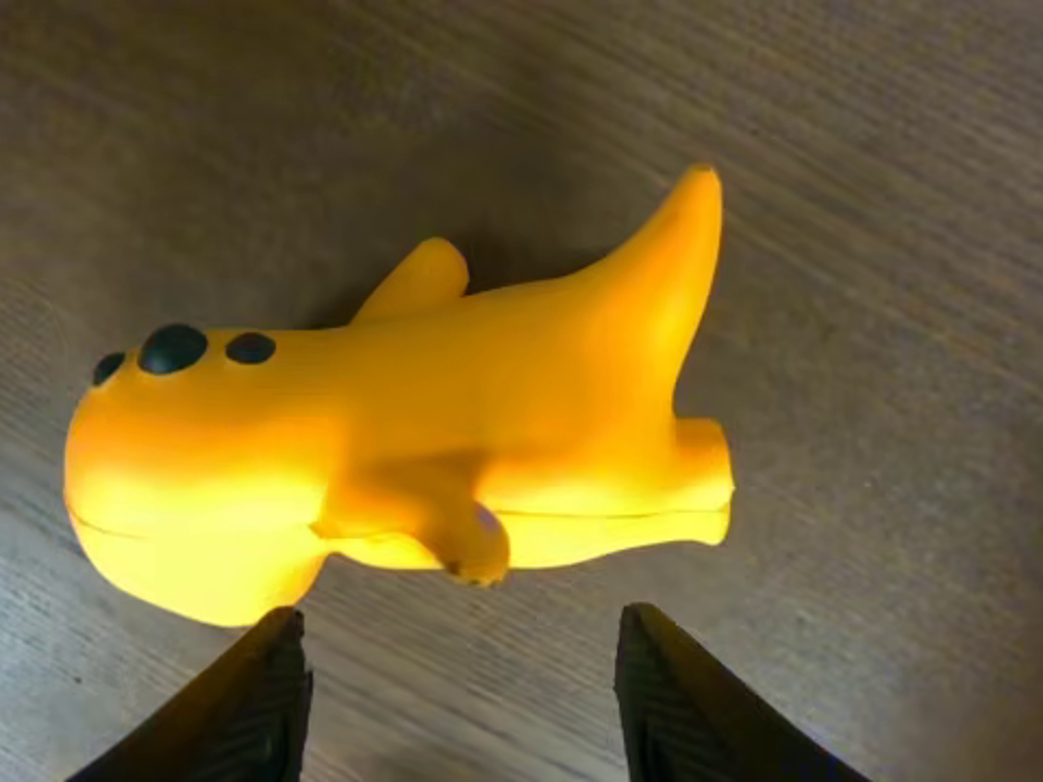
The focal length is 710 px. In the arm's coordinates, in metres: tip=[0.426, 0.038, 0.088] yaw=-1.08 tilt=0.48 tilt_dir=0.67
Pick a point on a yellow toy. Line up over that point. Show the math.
Yellow toy: pixel (450, 435)
Going straight down, the gripper lands at: (481, 582)
Offset right in the image ≈ -0.007 m
Offset up in the image ≈ 0.027 m
Image right, in the arm's axes = (cos(yaw), sin(yaw)) = (cos(-1.08), sin(-1.08)) = (0.471, -0.882)
Image up, in the arm's axes = (-sin(yaw), cos(yaw)) = (0.882, 0.471)
Move = offset right * image right + offset up * image up = -0.007 * (0.471, -0.882) + 0.027 * (0.882, 0.471) = (0.021, 0.019) m
Target = tip + move = (0.426, 0.038) + (0.021, 0.019) = (0.447, 0.057) m
Distance to move = sqrt(0.021^2 + 0.019^2) = 0.028 m
Lined up to begin with (within 0.02 m)? 0.028 >= 0.02, so no
